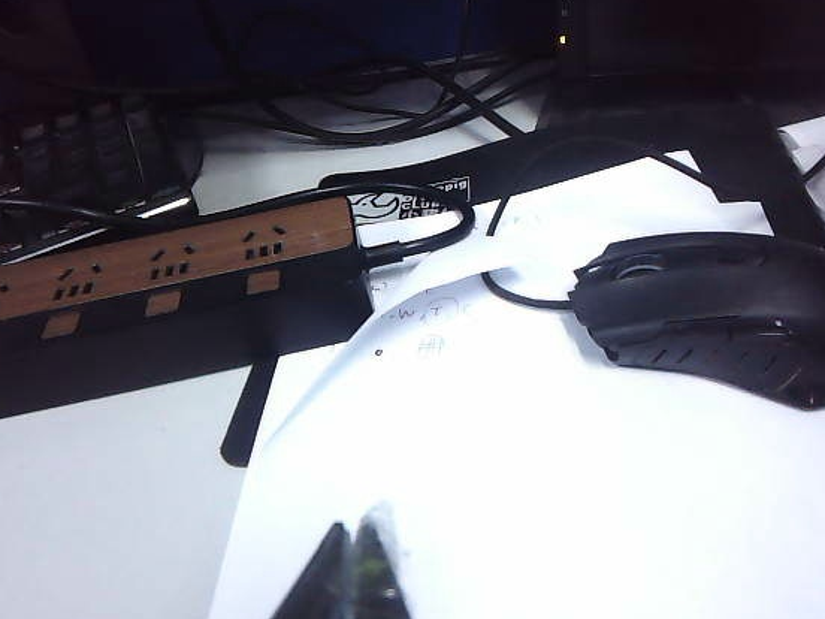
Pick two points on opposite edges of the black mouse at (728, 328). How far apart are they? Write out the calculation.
True size ≈ 5.9 cm
Edge pixels: (716, 381), (751, 234)
Size in pixels = √((751 - 716)² + (381 - 234)²) = 151 px
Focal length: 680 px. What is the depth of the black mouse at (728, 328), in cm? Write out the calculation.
Depth = focal length × true size / size in pixels = 680 × 5.9 / 151 = 26.6 cm
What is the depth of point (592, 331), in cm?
26.3
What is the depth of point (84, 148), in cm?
37.8
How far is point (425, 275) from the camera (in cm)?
30.2
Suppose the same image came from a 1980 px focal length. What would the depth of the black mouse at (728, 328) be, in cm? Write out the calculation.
Depth = focal length × true size / size in pixels = 1980 × 5.9 / 151 = 77.4 cm
